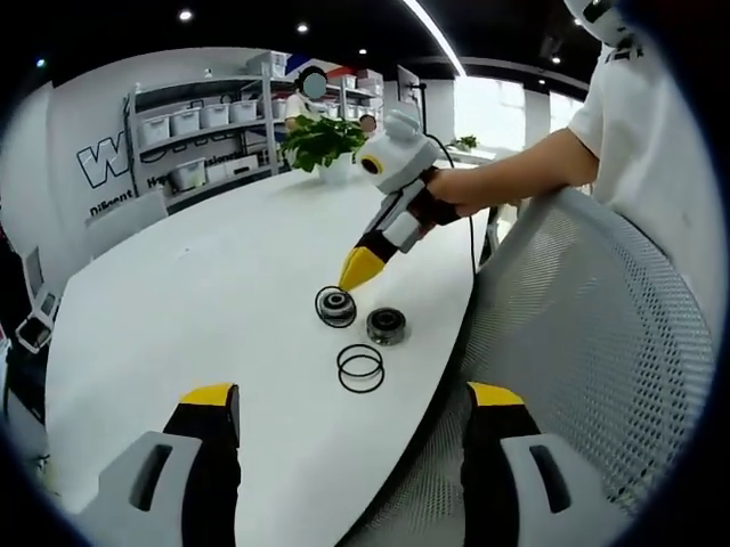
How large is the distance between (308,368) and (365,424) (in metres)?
0.082

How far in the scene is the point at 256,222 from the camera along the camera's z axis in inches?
23.45

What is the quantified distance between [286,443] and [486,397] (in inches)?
6.31

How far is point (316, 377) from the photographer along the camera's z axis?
0.706ft

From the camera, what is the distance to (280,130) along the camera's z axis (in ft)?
8.623

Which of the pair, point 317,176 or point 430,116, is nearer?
point 317,176

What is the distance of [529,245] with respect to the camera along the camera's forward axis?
0.255 metres

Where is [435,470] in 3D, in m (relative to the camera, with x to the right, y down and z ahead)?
(0.057, 0.149, 0.136)

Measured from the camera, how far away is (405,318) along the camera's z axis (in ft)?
0.834

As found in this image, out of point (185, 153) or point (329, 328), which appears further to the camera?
point (185, 153)

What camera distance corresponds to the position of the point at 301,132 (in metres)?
0.816

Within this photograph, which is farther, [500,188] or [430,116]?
[430,116]

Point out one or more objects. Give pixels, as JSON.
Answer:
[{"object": "loose rings", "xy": [340, 368]}]

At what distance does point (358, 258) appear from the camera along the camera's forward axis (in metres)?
0.226

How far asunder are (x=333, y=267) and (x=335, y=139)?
655 millimetres

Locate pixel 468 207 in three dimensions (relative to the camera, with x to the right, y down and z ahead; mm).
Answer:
(125, -82, 256)

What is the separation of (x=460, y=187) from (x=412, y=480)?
11.03 inches

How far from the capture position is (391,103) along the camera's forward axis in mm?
4298
